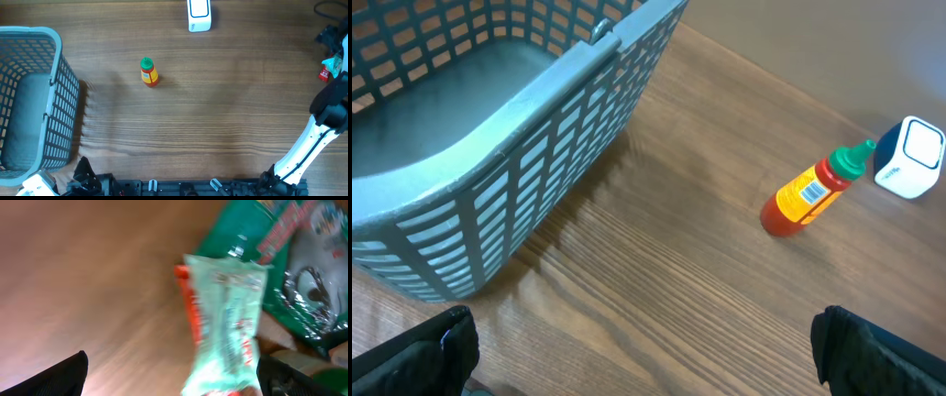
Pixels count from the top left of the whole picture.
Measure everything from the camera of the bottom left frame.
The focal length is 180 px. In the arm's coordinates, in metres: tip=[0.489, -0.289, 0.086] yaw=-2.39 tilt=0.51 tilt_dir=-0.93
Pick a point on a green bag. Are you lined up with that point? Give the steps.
Green bag: at (304, 271)
Spot straight below the gripper: (166, 336)
Offset right in the image ≈ 0.151 m
Offset up in the image ≈ 0.072 m
Image right, in the arm's axes = (cos(yaw), sin(yaw)) = (cos(-2.39), sin(-2.39)) = (-0.731, -0.683)
Image up, in the arm's axes = (-sin(yaw), cos(yaw)) = (0.683, -0.731)
Move = offset right × image right + offset up × image up = 0.151 × (-0.731, -0.683) + 0.072 × (0.683, -0.731) = (-0.061, -0.156) m
Target = tip + move = (0.489, -0.289) + (-0.061, -0.156) = (0.428, -0.445) m
Length of the move = √((-0.061)² + (-0.156)²) = 0.168 m
Lined up (within 0.02 m)? 0.168 ≥ 0.02, so no
